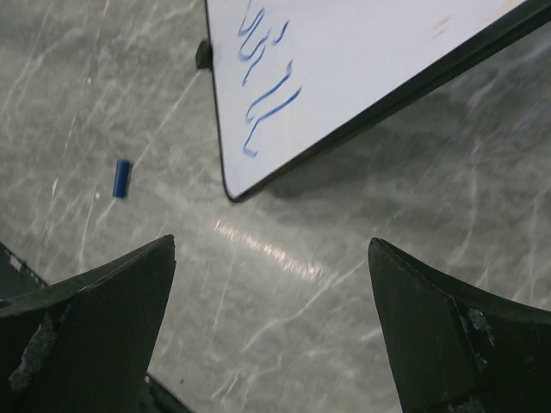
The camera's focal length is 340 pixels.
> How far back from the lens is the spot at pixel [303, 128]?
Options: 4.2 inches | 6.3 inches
6.3 inches
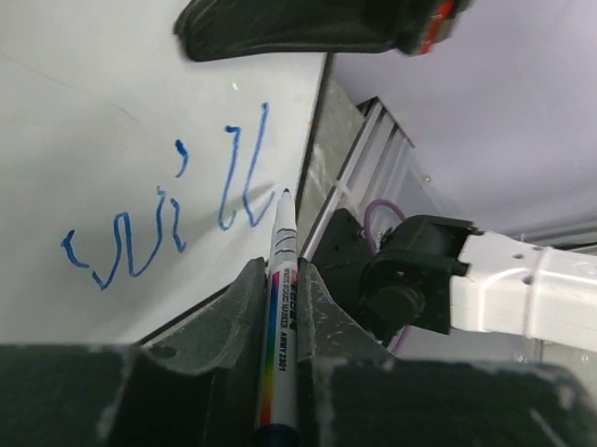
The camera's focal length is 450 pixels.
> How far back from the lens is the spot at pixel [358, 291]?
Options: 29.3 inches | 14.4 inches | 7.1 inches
14.4 inches
